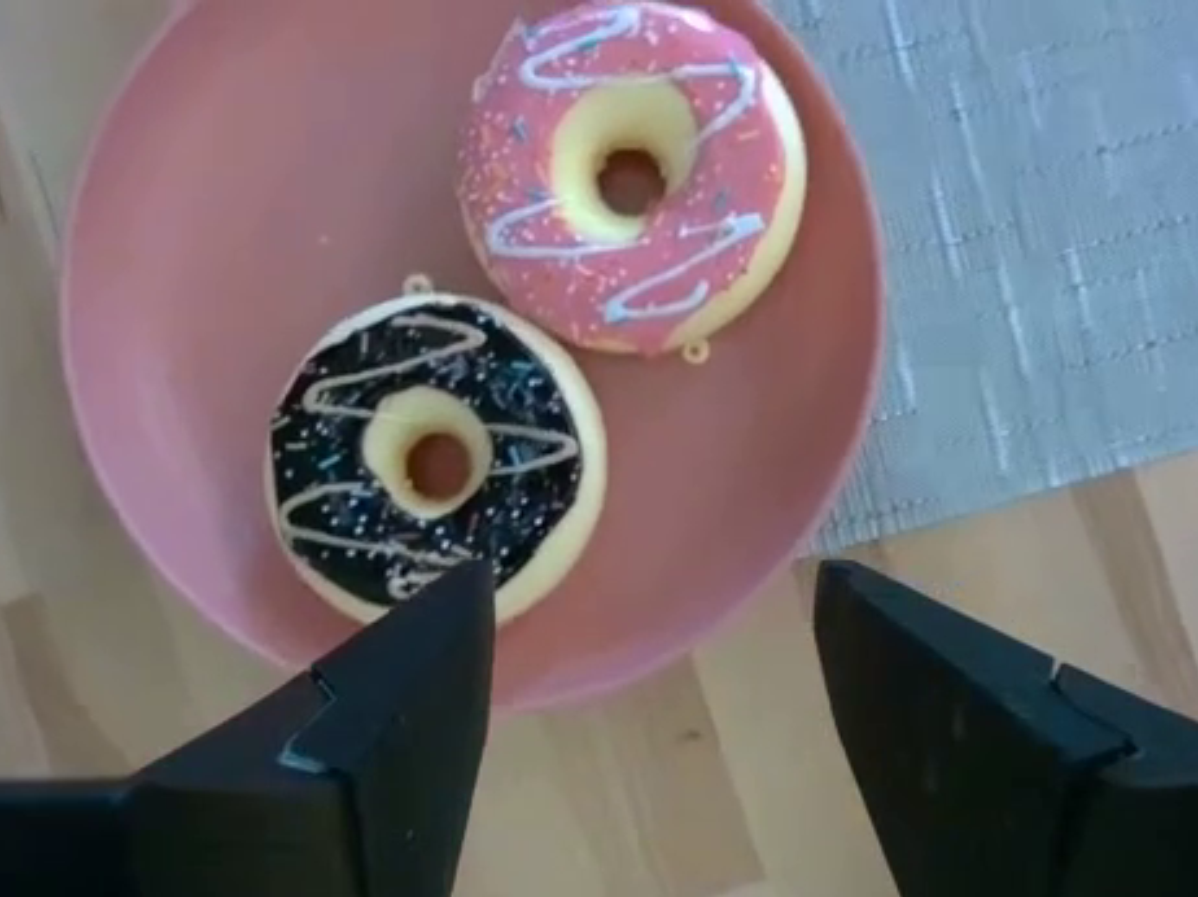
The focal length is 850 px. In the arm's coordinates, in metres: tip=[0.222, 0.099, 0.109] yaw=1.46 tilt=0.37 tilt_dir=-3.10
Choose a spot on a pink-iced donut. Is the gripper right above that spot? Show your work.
Pink-iced donut: pixel (615, 79)
Going straight down, the gripper lands at: (661, 543)
Gap right in the picture ≈ -0.011 m
Gap up in the picture ≈ 0.107 m
Picture right, in the arm's axes = (cos(yaw), sin(yaw)) = (cos(1.46), sin(1.46)) = (0.111, 0.994)
Picture up, in the arm's axes = (-sin(yaw), cos(yaw)) = (-0.994, 0.111)
Move = gap right * picture right + gap up * picture up = -0.011 * (0.111, 0.994) + 0.107 * (-0.994, 0.111) = (-0.108, 0.001) m
New position = tip + move = (0.222, 0.099) + (-0.108, 0.001) = (0.114, 0.100) m
Distance to move = sqrt((-0.108)^2 + 0.001^2) = 0.108 m
Lined up (within 0.02 m)? 0.108 >= 0.02, so no
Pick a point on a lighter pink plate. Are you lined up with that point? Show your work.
Lighter pink plate: pixel (265, 211)
Going straight down, the gripper lands at: (661, 543)
Gap right in the picture ≈ -0.102 m
Gap up in the picture ≈ 0.085 m
Picture right, in the arm's axes = (cos(yaw), sin(yaw)) = (cos(1.46), sin(1.46)) = (0.111, 0.994)
Picture up, in the arm's axes = (-sin(yaw), cos(yaw)) = (-0.994, 0.111)
Move = gap right * picture right + gap up * picture up = -0.102 * (0.111, 0.994) + 0.085 * (-0.994, 0.111) = (-0.096, -0.092) m
New position = tip + move = (0.222, 0.099) + (-0.096, -0.092) = (0.126, 0.007) m
Distance to move = sqrt((-0.096)^2 + (-0.092)^2) = 0.133 m
Lined up (within 0.02 m)? 0.133 >= 0.02, so no
